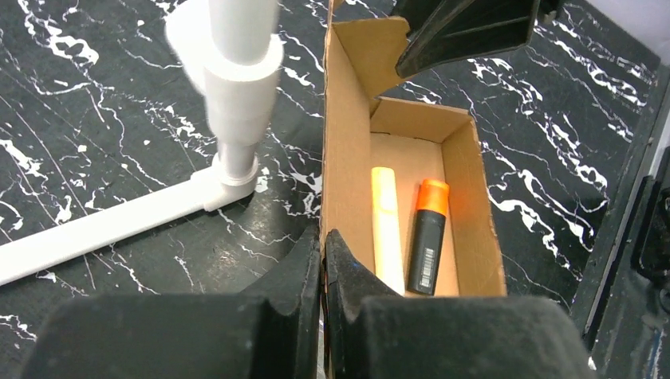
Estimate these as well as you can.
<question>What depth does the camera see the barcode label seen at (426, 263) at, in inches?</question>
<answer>That's 11.2 in.</answer>
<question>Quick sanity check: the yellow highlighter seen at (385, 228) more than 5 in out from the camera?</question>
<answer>Yep.</answer>
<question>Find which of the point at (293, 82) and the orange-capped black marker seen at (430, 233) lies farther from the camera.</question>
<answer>I'd go with the point at (293, 82).</answer>
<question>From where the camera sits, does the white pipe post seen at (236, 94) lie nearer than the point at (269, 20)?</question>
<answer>Nope.</answer>
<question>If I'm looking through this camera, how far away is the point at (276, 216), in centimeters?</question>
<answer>Around 30.0 cm.</answer>
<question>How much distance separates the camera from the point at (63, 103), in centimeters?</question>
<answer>Approximately 28.4 cm.</answer>
